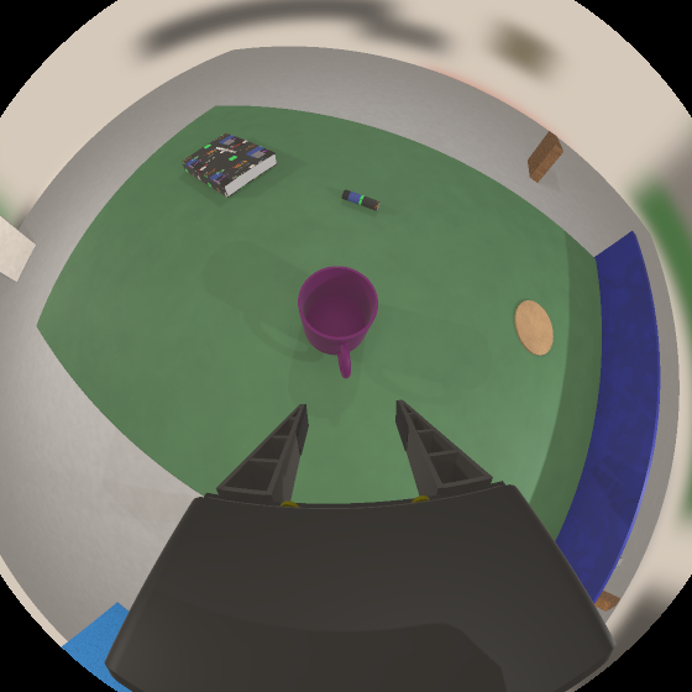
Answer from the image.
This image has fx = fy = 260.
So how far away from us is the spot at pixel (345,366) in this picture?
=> About 272 mm from the camera.
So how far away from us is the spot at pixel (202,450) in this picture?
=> About 295 mm from the camera.
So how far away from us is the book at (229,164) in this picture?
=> About 379 mm from the camera.
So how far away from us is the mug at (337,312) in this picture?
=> About 351 mm from the camera.
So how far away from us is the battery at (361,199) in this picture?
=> About 390 mm from the camera.
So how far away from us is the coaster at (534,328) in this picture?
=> About 377 mm from the camera.
